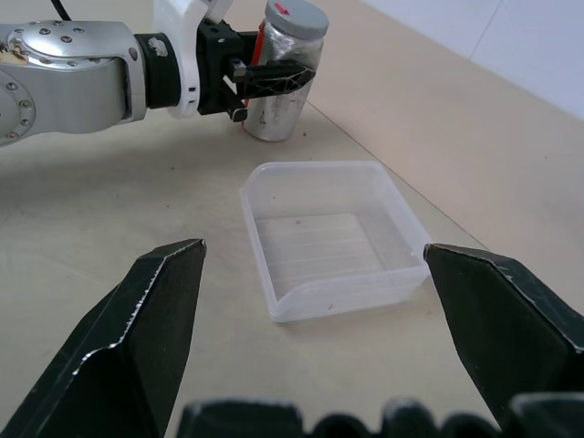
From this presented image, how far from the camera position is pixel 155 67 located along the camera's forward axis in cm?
23.4

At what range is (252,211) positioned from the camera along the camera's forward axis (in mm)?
278

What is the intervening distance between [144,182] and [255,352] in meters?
0.162

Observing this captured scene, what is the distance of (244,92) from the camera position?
26.8cm

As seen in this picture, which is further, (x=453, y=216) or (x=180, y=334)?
(x=453, y=216)

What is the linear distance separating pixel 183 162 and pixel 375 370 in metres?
0.219

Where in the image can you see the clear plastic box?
(328,239)

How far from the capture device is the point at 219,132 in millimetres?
350

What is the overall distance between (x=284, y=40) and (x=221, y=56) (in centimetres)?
5.6

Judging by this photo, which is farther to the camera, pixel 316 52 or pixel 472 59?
pixel 472 59

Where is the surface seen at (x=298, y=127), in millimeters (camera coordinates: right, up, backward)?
(12, 96, -383)

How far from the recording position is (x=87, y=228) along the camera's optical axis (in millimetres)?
245

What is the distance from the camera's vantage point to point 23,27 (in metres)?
0.200

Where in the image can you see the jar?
(276, 114)

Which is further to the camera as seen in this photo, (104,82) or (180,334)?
(104,82)

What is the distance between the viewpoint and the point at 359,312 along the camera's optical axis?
0.238m

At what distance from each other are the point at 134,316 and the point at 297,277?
189 millimetres

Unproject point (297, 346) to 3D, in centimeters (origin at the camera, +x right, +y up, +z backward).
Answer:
(0.6, -7.6, -21.3)

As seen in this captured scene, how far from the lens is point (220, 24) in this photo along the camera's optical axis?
0.259 meters
